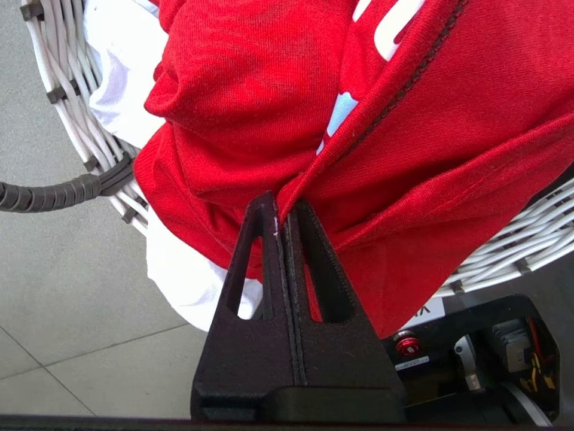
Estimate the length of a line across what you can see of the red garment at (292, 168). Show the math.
True size ~ 18.0 cm
Edge pixels: (135, 168), (564, 168)
Size in pixels = 564 - 135 = 429 px
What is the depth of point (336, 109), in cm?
11.3
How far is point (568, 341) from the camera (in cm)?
44.6
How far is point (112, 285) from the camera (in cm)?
70.1
